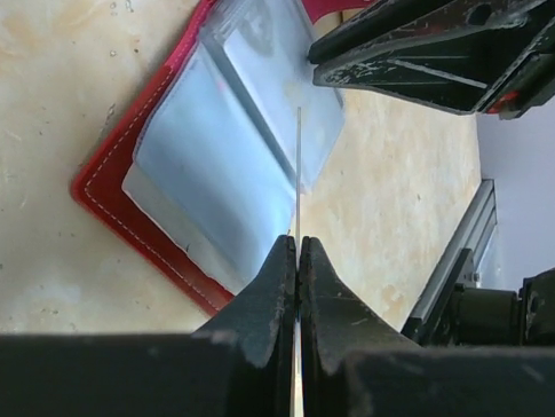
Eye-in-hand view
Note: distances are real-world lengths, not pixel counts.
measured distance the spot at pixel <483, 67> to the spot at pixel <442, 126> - 311 millimeters
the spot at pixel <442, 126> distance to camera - 511 millimeters
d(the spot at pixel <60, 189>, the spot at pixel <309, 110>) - 128 millimeters
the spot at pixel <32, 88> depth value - 143 millimeters
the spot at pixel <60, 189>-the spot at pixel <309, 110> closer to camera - the spot at pixel <60, 189>
